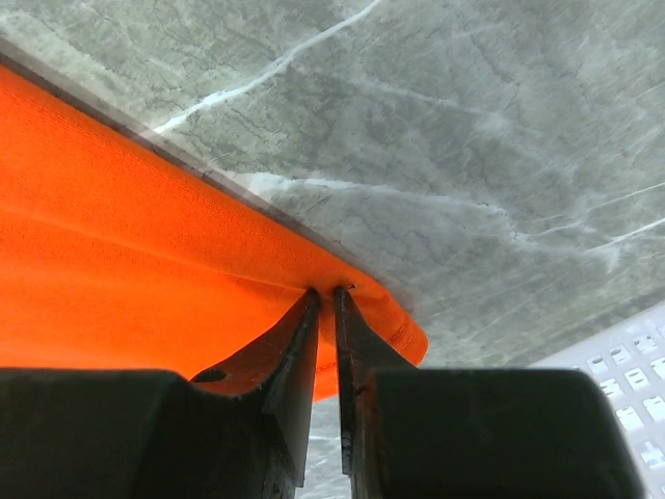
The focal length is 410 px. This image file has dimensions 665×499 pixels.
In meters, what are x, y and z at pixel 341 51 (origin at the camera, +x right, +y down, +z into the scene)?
(0.000, -0.043, 0.090)

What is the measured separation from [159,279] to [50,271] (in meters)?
0.03

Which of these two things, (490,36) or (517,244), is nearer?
(490,36)

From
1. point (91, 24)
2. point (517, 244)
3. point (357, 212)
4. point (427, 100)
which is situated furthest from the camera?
point (517, 244)

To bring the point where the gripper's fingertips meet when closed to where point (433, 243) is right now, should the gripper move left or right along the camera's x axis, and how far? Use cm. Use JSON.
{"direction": "right", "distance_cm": 3.7}

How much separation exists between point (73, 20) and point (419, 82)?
0.07m

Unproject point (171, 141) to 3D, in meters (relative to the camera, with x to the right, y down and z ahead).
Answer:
(-0.041, -0.026, 0.099)

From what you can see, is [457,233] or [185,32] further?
[457,233]

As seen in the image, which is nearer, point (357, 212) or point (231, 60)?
point (231, 60)

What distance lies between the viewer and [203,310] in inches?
5.60

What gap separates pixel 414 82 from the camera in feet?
0.32

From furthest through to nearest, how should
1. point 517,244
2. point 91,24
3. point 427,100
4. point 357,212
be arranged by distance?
point 517,244 > point 357,212 > point 427,100 > point 91,24

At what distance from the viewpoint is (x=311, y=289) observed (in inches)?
5.52

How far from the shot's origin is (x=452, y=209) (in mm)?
130

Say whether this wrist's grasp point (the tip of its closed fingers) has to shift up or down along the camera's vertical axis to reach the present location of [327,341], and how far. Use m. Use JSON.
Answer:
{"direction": "down", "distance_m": 0.019}

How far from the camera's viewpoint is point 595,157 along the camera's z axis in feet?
0.41

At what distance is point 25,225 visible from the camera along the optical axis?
0.349 feet

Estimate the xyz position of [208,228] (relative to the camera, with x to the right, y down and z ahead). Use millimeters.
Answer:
(-38, -5, 115)

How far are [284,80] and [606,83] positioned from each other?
0.08 meters

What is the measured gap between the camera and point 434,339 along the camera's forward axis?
0.615ft

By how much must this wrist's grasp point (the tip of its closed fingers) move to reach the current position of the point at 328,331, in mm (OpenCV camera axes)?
(1, 14, 10)

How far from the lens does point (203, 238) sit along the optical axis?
117mm

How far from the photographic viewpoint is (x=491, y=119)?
0.11m

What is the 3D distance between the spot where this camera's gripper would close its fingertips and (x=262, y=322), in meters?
0.03

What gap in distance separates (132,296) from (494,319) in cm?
14.7

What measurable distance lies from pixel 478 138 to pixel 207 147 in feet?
0.24

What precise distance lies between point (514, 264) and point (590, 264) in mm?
36
